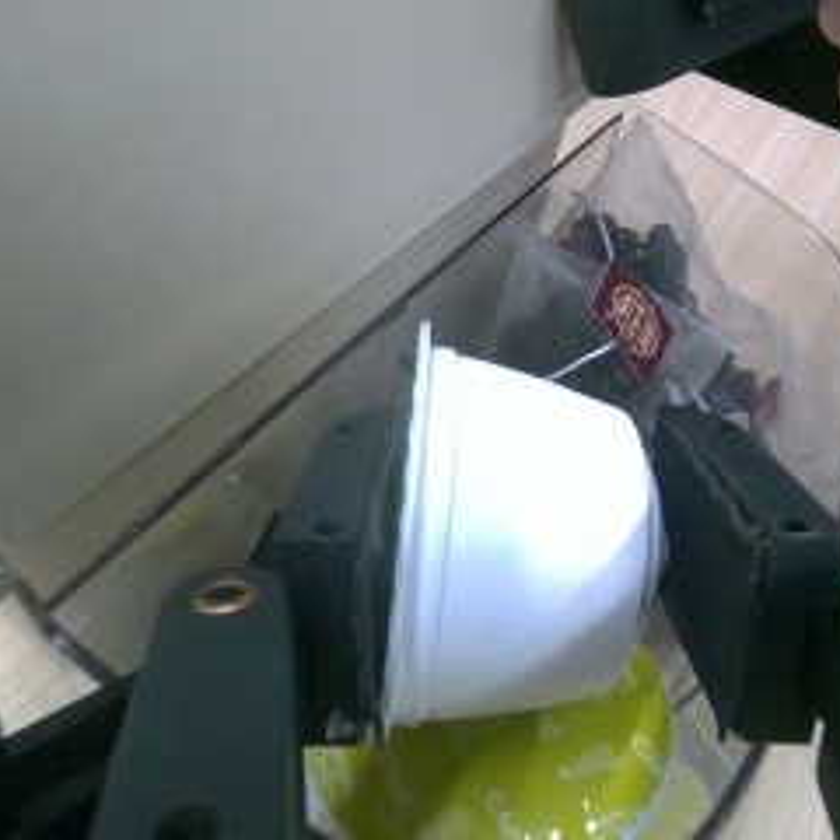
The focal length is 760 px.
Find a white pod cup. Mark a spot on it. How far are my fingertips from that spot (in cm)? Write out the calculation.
Where the fingertips would meet: pixel (519, 470), depth ≈ 11.4 cm
White pod cup: pixel (530, 516), depth ≈ 8.0 cm
Ahead = object depth - fingertip depth = 8.0 - 11.4 = -3.4 cm
Right of the fingertips ≈ -0.2 cm
Down from the fingertips ≈ 0.3 cm
Distance = sqrt(ahead^2 + right^2 + down^2) = sqrt((-3.4)^2 + (-0.2)^2 + 0.3^2) = 3.4 cm
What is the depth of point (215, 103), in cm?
7.7
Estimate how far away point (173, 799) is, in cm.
4.7
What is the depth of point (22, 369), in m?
0.072
